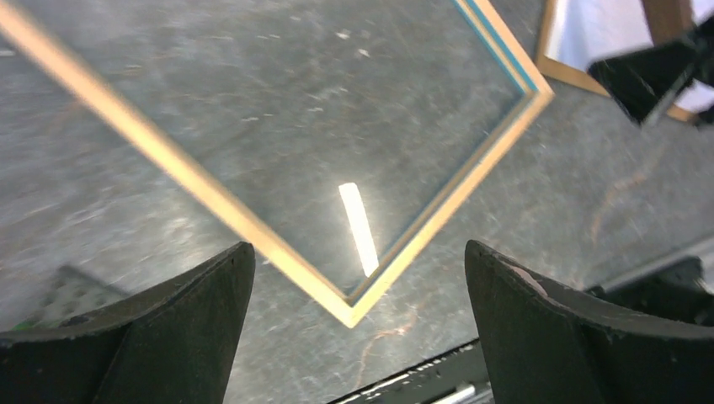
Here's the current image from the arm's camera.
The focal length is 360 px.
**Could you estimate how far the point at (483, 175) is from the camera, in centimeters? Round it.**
About 38 centimeters.

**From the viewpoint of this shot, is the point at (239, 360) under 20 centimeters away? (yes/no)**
no

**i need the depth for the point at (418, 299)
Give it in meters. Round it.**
0.39 meters.

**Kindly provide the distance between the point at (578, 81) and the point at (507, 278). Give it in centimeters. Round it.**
That's roughly 42 centimeters.

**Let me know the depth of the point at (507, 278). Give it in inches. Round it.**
4 inches.

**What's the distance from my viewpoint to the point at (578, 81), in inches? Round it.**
The point at (578, 81) sits about 17 inches away.

